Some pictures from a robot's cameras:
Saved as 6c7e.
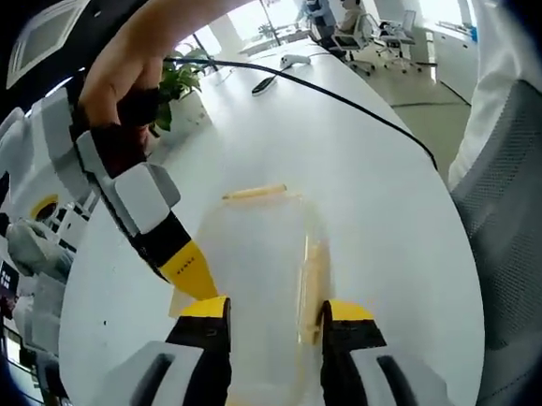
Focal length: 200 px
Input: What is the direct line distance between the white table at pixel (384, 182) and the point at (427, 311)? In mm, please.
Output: 156 millimeters
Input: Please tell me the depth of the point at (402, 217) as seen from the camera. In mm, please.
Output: 178 millimeters
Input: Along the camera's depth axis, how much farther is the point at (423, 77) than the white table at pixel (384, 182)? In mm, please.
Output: 1587 millimeters
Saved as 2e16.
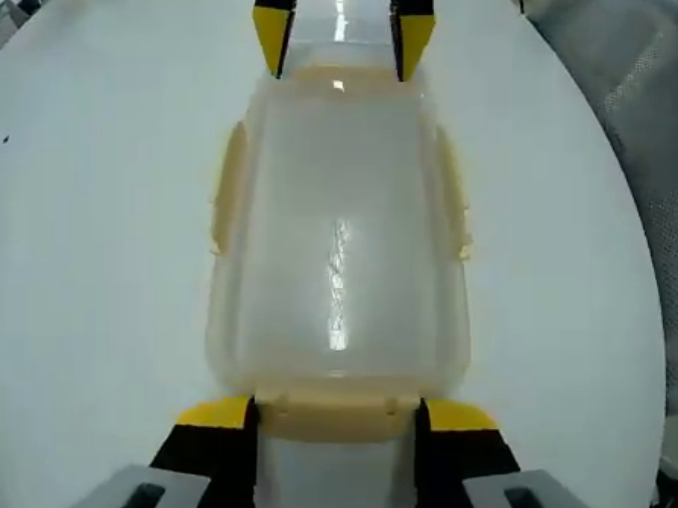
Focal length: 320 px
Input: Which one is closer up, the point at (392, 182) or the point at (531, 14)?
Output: the point at (392, 182)
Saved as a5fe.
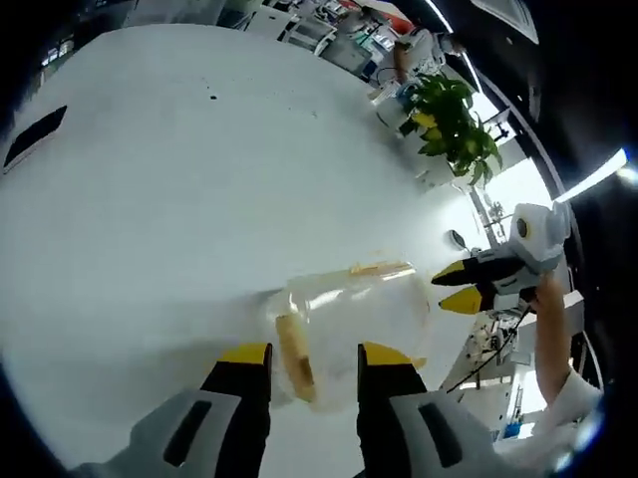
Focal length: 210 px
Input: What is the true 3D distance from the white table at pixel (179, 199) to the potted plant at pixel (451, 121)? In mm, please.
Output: 620 millimeters
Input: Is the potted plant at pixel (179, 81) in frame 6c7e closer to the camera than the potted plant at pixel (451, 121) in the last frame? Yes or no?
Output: no
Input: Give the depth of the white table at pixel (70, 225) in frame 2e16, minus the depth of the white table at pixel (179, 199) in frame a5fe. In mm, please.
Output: -31 millimeters
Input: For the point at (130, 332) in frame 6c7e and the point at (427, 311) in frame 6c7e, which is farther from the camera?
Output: the point at (130, 332) in frame 6c7e
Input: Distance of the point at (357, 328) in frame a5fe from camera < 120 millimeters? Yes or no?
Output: no
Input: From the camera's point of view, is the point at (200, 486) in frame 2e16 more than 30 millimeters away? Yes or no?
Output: yes
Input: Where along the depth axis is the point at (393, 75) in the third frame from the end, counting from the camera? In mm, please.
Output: 2030 millimeters
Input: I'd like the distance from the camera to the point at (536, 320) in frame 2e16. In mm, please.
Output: 138 millimeters
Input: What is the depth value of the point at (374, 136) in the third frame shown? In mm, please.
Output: 524 millimeters
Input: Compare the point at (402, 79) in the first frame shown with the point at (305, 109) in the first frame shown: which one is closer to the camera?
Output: the point at (305, 109) in the first frame shown
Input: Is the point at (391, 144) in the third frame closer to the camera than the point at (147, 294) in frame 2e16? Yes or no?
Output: no
